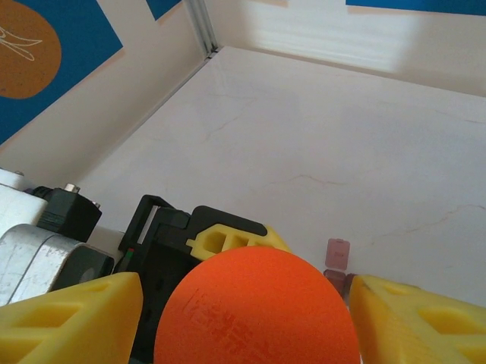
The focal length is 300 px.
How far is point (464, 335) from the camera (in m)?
0.060
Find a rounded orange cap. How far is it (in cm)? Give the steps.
Pixel: (258, 311)
Endpoints: (166, 305), (344, 305)
Size in pixels = 344 - 166 = 178 px
Physical size ≈ 4.4 cm
Depth = focal length * physical size / size in pixels = 300 * 4.4 / 178 = 7.4 cm
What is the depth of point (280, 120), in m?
0.604
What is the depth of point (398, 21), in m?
0.532
